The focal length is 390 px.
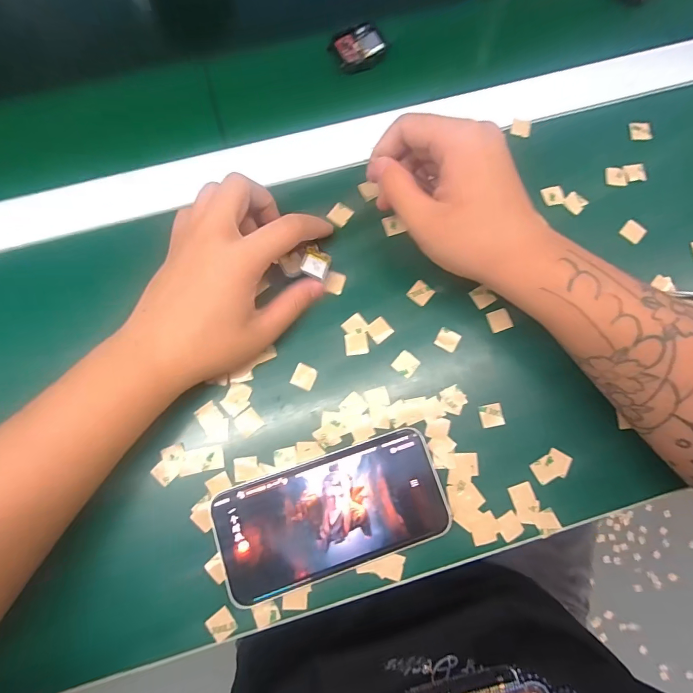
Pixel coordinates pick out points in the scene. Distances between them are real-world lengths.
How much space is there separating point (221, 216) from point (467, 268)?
15.7cm

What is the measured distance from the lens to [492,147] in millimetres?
223

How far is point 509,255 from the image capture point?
0.23m

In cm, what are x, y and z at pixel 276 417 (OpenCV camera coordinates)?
(-4.8, 4.9, 27.0)

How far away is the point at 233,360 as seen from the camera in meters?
0.25

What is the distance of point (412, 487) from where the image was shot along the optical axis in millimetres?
256

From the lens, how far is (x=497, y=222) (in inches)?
8.88

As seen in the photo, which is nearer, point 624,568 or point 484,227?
point 484,227

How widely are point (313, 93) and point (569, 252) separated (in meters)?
1.09

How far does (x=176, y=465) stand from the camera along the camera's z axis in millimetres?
261

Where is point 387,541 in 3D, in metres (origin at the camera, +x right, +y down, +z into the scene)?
(0.026, 0.123, 0.248)

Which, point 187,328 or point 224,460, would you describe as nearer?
point 187,328

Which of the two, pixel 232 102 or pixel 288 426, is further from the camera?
pixel 232 102

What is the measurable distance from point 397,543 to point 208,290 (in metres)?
0.20

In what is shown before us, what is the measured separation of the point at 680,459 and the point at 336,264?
9.91 inches

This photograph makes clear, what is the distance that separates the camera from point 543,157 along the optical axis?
0.32 metres

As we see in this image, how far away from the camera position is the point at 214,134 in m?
1.07

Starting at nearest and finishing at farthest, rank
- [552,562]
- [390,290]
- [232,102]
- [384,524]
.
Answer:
[384,524]
[390,290]
[552,562]
[232,102]

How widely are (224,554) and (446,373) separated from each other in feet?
0.61

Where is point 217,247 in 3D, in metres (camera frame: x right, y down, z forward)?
(-0.079, -0.061, 0.240)

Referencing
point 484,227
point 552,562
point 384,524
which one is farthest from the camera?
point 552,562

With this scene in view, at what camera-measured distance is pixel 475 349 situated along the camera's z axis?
0.28 m

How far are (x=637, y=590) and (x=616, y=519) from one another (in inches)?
5.92
